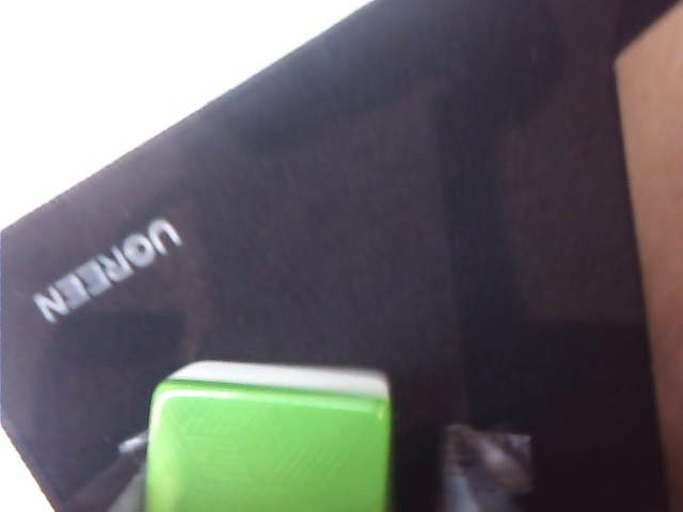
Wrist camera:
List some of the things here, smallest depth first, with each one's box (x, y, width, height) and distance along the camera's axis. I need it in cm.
1. green and white cube: [145, 362, 246, 150]; 8.4 cm
2. black Ugreen box: [1, 0, 666, 512]; 10.7 cm

